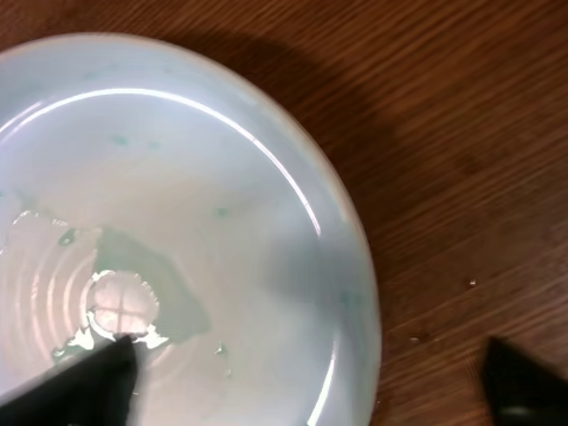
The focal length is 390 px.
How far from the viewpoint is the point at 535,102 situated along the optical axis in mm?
119

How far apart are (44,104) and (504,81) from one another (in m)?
0.161

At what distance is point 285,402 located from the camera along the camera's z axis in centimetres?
13.9

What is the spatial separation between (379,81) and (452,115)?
2.7 cm

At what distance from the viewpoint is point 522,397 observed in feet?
0.234

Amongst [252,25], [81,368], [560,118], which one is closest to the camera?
[81,368]

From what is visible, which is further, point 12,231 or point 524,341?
point 12,231

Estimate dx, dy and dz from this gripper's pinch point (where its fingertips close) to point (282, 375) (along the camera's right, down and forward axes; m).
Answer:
(-0.007, 0.024, 0.043)

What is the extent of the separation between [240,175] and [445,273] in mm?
78

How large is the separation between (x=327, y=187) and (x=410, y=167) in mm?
32

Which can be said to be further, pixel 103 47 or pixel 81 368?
pixel 103 47

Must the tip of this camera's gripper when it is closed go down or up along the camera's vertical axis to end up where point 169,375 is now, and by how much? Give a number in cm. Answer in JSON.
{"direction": "down", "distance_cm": 2.8}

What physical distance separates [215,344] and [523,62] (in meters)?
0.145

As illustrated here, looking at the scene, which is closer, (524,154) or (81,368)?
(81,368)

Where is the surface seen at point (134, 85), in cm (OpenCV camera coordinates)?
(-5.2, -4.4, 13.6)

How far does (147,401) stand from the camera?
15.1 centimetres

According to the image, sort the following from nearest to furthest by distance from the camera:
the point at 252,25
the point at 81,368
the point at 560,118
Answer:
the point at 81,368 → the point at 560,118 → the point at 252,25

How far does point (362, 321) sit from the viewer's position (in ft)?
0.398

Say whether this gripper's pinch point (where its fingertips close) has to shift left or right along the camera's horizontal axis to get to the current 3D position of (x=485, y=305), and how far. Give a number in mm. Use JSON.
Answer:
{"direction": "right", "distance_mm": 62}

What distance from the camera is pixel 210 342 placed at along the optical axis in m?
0.144

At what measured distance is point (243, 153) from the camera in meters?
0.131

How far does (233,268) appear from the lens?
139 mm

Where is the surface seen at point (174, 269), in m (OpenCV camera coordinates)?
(-0.040, 0.021, 0.144)

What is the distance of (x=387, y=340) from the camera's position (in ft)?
0.438

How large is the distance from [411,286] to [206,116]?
3.60 inches

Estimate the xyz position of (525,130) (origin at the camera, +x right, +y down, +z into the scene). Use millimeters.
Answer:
(80, -27, 120)

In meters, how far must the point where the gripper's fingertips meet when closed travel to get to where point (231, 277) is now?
0.052
